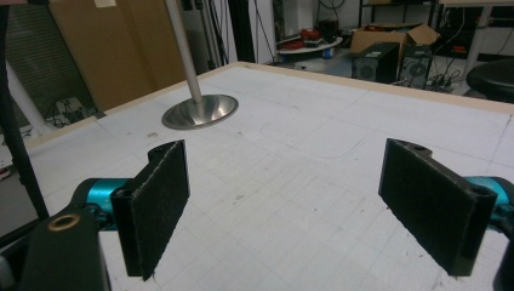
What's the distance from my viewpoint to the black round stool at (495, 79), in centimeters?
93 cm
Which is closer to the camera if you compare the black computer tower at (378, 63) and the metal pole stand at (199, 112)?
the metal pole stand
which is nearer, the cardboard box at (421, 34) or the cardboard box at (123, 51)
the cardboard box at (123, 51)
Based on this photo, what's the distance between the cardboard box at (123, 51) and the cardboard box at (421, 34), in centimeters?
240 cm
